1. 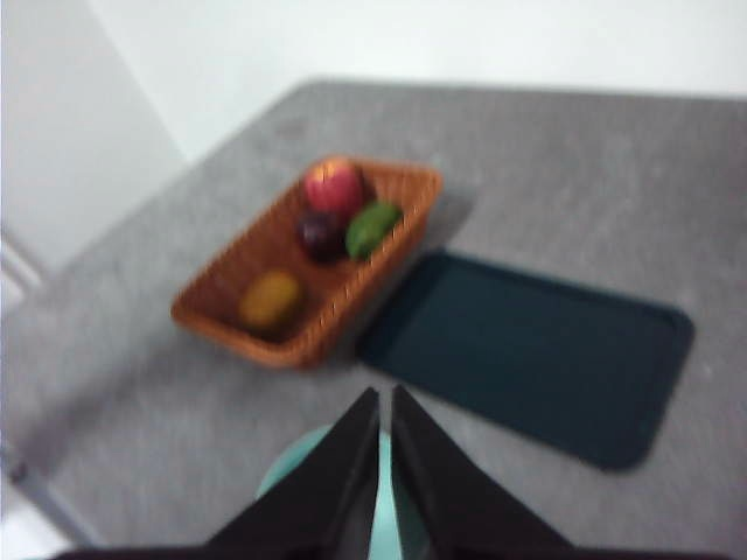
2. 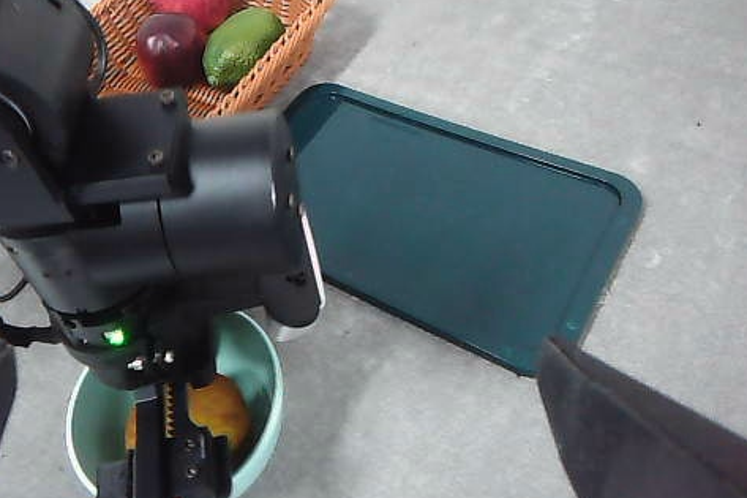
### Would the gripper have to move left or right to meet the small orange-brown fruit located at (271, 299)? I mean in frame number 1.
It's left for the small orange-brown fruit located at (271, 299).

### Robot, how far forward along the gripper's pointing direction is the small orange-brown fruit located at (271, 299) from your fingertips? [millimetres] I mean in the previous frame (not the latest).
375 millimeters from the fingertips.

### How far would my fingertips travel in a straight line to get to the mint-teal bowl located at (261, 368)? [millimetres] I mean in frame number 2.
My estimate: 290 millimeters.

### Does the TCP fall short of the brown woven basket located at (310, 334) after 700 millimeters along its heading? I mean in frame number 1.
Nope.

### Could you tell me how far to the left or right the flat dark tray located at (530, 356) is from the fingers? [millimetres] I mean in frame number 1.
Around 129 millimeters right.

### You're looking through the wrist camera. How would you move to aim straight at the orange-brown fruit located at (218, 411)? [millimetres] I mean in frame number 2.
32 millimeters left and 177 millimeters down, then it's aligned.

